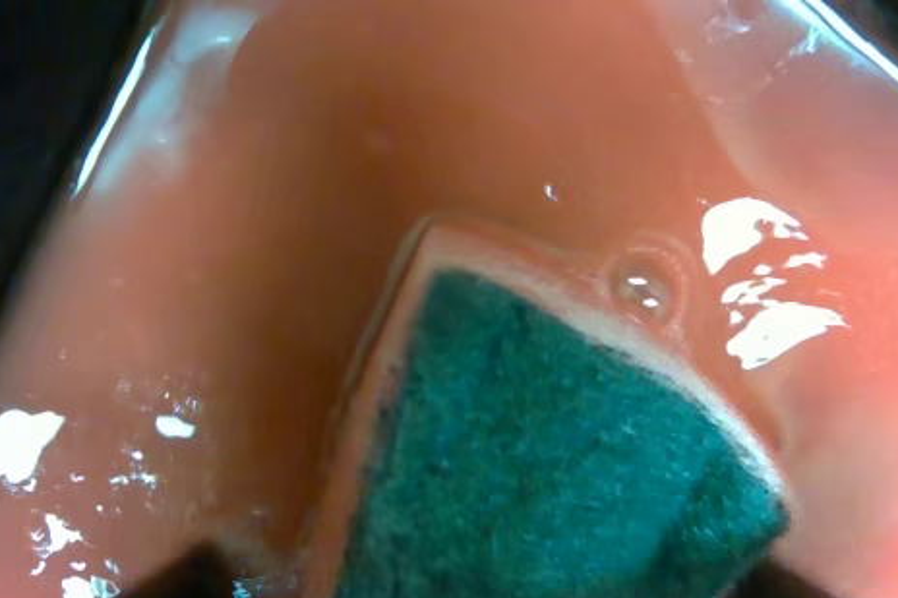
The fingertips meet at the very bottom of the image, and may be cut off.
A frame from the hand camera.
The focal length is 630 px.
Question: To line the tool tip up with the green sponge, do you move up or down in the image?
Answer: Up

Question: Tell me which way, left or right, the TCP should go for the green sponge.
Answer: Right

